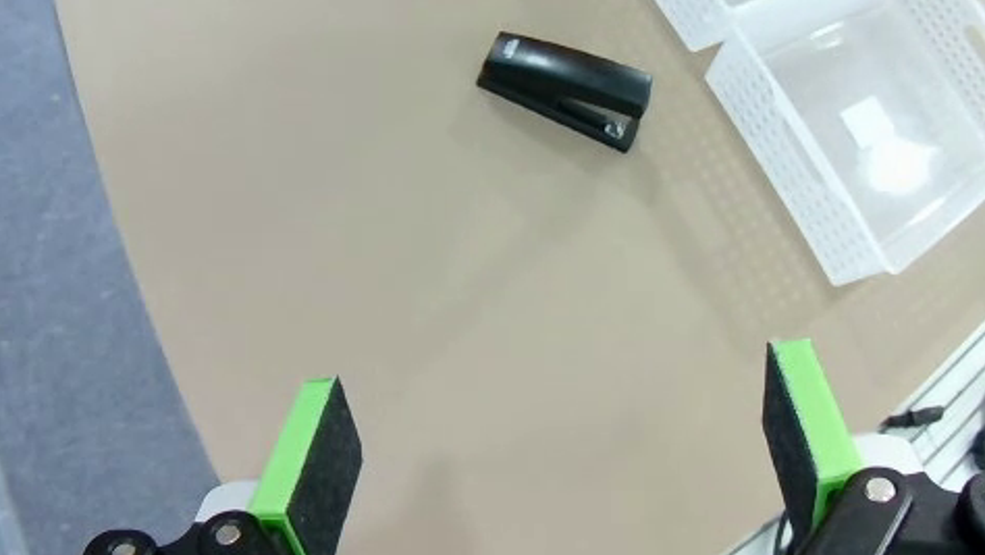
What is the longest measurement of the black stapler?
It measures roughly 10.9 cm.
